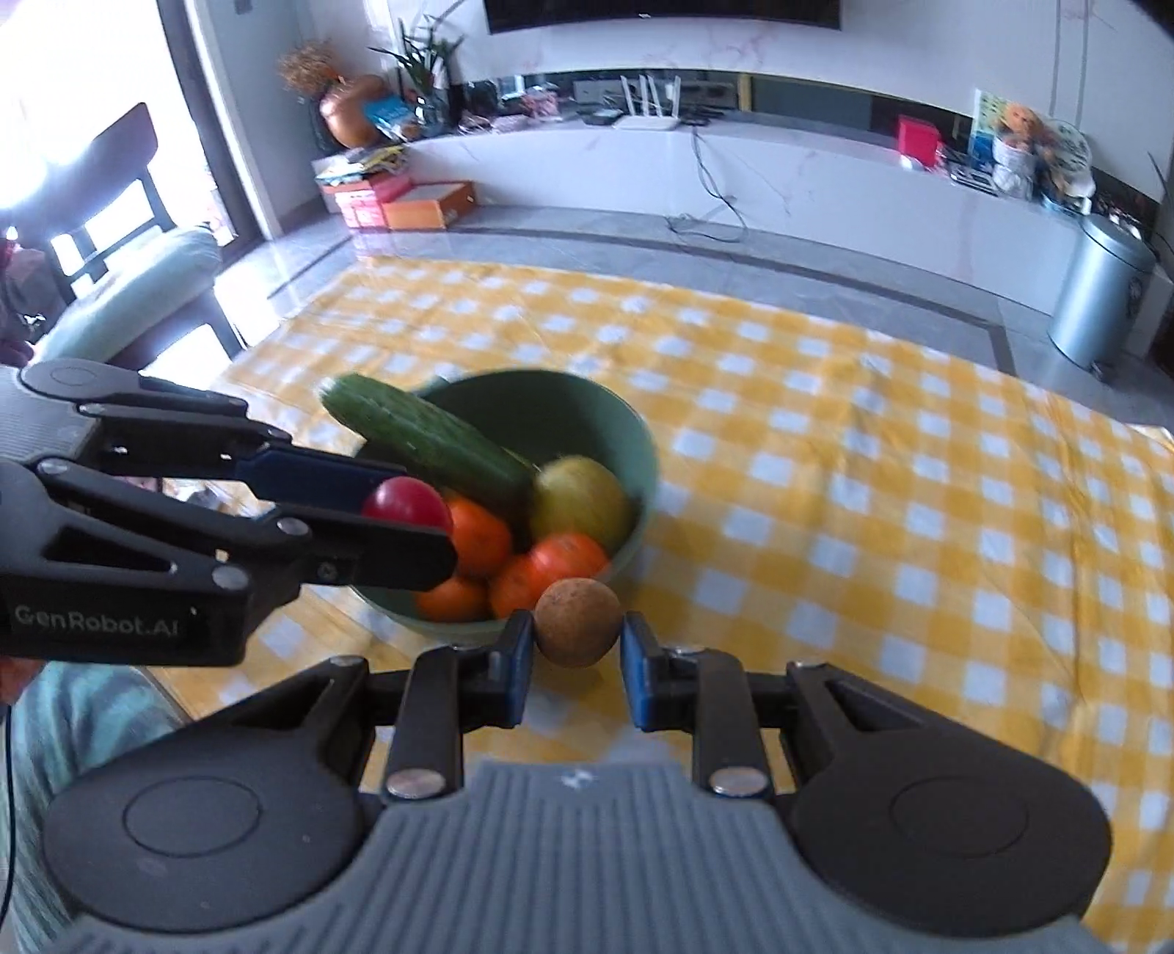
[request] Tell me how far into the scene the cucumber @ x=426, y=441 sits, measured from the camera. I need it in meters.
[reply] About 0.308 meters from the camera.
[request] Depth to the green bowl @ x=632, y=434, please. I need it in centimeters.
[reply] About 33.5 centimeters from the camera.
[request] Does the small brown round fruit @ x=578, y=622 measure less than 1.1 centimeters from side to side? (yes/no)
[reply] no
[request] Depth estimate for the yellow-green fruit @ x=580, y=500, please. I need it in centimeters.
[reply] Close to 31.4 centimeters.
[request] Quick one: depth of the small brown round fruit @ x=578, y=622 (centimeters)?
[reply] The camera is 13.8 centimeters from the small brown round fruit @ x=578, y=622.
